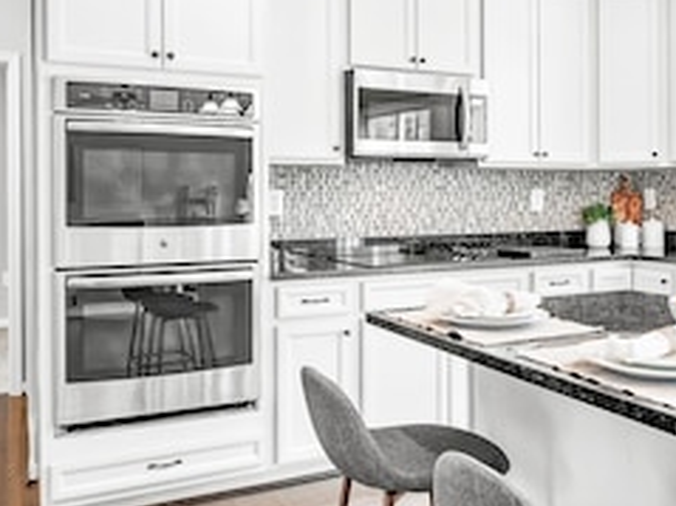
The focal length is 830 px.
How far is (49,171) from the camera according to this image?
3.21 m

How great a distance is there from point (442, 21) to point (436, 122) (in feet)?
1.72

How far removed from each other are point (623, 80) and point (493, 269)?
1454 millimetres

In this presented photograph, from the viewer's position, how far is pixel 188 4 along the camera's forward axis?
11.0 ft

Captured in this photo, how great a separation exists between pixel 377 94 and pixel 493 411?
7.15 ft

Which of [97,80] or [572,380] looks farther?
[97,80]

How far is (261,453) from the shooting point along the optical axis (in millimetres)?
3584

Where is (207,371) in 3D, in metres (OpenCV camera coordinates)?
(-0.51, 0.47, 3.44)

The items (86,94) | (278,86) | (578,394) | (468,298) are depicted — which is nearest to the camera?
(578,394)

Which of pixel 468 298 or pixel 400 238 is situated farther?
pixel 400 238

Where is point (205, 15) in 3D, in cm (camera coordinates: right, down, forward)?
(-53, -98, 340)

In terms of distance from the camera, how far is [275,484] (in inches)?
144

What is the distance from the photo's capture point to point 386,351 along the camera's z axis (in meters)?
3.74

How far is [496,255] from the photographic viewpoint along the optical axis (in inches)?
173

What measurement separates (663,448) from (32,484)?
2.96m

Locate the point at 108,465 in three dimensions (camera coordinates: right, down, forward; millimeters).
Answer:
(-861, 806, 3330)

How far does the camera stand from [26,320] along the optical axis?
191 inches

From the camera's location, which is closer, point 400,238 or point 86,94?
point 86,94

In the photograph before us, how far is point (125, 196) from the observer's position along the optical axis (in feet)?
10.7

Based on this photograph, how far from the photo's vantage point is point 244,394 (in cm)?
351

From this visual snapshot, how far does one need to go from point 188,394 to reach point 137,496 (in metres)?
0.44

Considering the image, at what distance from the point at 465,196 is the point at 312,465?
1769mm

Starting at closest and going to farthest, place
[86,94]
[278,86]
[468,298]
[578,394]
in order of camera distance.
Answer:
[578,394] → [468,298] → [86,94] → [278,86]
